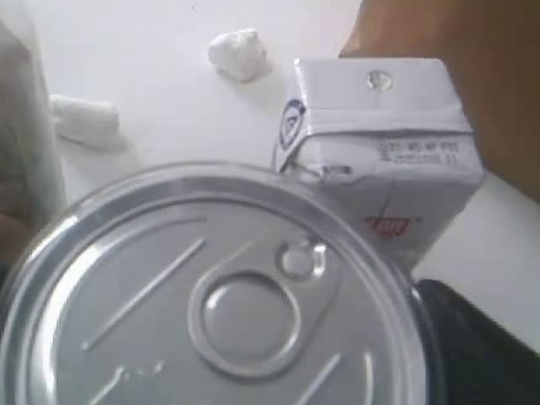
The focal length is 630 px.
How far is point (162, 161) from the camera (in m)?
0.274
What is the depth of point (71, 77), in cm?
30.2
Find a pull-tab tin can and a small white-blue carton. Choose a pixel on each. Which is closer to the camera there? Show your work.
Pull-tab tin can: pixel (211, 333), depth ≈ 9.1 cm
Small white-blue carton: pixel (378, 144), depth ≈ 15.8 cm
Comparison: 9.1 < 15.8
Closer: pull-tab tin can
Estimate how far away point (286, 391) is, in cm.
8.1
